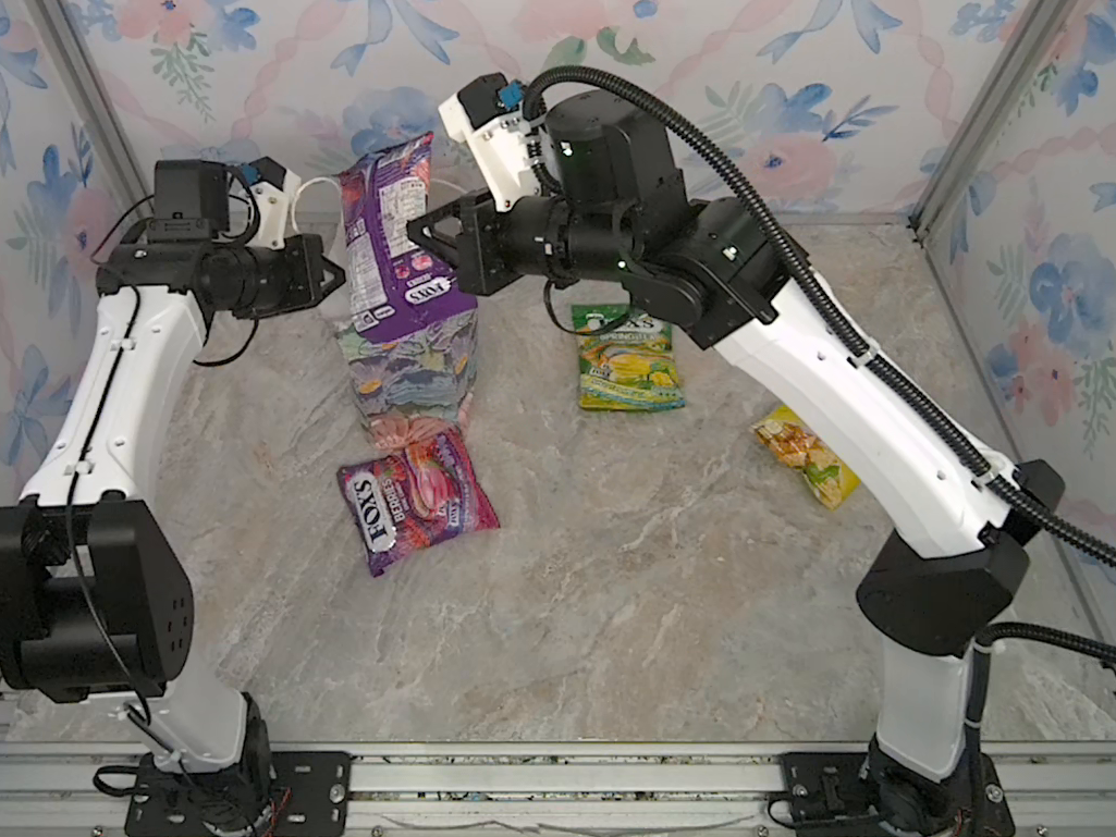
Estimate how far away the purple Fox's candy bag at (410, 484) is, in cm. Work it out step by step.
Real span ≈ 14.2 cm
Endpoints: (350, 506), (469, 462)
Apparent span = √((469 - 350)² + (506 - 462)²) = 127 px
Focal length ≈ 810 px
Distance = focal length · real span / apparent span = 810 · 14.2 / 127 = 90.6 cm
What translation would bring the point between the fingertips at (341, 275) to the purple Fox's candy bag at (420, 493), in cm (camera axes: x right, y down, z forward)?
7.8, 24.2, 6.3
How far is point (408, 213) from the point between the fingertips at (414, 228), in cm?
1.2
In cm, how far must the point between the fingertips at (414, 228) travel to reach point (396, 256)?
3.3
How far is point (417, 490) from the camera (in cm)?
91.3
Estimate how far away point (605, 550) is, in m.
0.91
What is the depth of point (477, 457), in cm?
98.0
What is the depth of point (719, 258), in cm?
47.1
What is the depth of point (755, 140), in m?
1.17
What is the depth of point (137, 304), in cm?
56.1
